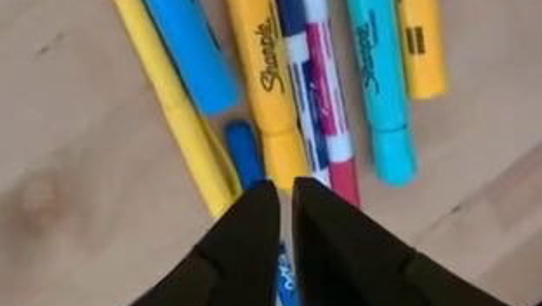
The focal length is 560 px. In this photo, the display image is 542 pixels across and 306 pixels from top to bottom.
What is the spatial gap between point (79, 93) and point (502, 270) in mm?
241

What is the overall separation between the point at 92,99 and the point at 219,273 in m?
0.160

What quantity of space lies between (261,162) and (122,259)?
7.4 cm

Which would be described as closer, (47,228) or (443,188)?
(47,228)

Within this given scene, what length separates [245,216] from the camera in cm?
8.7

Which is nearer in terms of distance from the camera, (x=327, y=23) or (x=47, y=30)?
(x=47, y=30)

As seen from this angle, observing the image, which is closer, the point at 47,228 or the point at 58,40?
the point at 58,40

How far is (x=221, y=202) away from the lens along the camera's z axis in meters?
0.235

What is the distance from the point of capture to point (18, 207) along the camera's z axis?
217mm

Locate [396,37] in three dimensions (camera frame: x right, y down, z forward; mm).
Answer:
(49, -46, 226)

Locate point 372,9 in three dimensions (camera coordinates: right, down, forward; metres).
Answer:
(0.039, -0.055, 0.218)

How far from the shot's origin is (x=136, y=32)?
201mm

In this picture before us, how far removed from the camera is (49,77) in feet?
0.663

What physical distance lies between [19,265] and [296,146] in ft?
0.405

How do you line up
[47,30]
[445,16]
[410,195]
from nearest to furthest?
[47,30]
[445,16]
[410,195]

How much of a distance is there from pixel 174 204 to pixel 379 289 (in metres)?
0.182

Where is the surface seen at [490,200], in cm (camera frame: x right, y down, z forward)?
(11.0, 2.3, 30.0)

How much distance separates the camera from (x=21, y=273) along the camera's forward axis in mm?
229

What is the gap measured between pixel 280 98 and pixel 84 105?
76 millimetres

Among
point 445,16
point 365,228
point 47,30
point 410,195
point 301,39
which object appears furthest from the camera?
point 410,195

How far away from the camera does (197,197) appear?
0.793 feet

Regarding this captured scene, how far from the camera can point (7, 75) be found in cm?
19.7

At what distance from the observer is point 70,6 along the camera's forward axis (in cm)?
19.5
